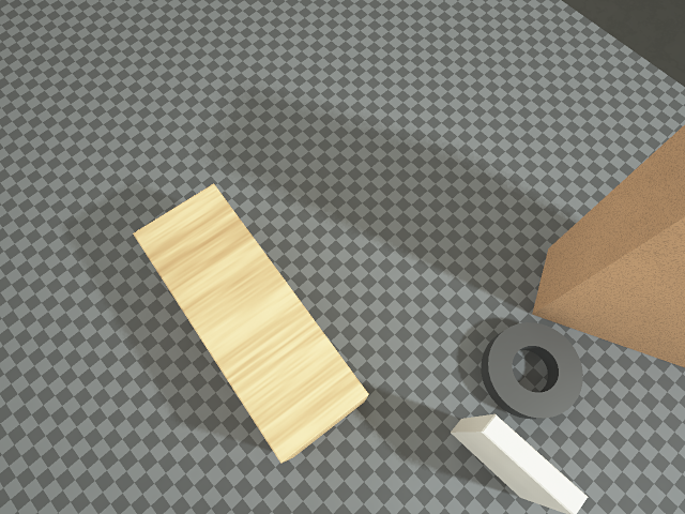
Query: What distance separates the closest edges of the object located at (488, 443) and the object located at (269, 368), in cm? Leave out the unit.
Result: 6
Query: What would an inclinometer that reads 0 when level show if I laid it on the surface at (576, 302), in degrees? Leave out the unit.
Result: 90
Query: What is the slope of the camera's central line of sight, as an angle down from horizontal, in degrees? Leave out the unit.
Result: 70
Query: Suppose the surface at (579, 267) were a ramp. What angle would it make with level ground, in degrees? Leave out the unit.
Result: 90
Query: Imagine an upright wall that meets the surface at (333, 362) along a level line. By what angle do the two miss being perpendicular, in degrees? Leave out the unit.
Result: 0
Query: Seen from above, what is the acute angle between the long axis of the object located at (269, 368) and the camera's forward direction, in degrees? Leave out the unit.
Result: 37
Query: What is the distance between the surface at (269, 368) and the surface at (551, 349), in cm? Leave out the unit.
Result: 20
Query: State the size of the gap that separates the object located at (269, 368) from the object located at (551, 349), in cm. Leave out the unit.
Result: 9
